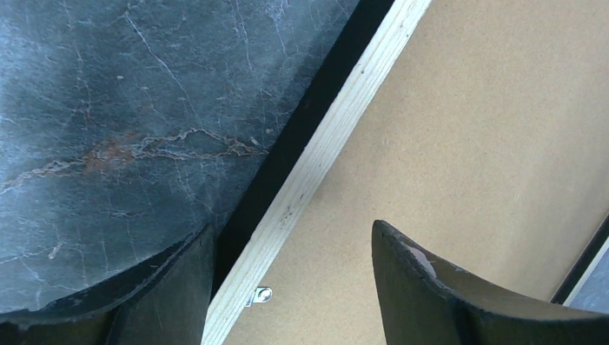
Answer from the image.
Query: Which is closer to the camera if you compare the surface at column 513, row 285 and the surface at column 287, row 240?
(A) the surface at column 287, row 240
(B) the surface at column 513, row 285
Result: (A) the surface at column 287, row 240
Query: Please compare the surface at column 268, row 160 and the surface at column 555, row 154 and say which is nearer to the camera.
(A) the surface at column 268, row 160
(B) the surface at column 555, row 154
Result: (A) the surface at column 268, row 160
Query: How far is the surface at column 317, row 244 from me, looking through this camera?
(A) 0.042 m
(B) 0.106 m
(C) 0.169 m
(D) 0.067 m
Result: (C) 0.169 m
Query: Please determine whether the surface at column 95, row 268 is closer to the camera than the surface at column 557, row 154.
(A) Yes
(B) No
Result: (A) Yes
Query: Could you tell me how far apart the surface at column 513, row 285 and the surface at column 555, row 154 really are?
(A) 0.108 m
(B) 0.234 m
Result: (A) 0.108 m
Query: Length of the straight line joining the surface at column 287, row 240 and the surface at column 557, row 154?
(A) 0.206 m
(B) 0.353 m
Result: (A) 0.206 m
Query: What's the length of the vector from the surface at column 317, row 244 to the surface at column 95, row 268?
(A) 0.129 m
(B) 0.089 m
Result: (B) 0.089 m
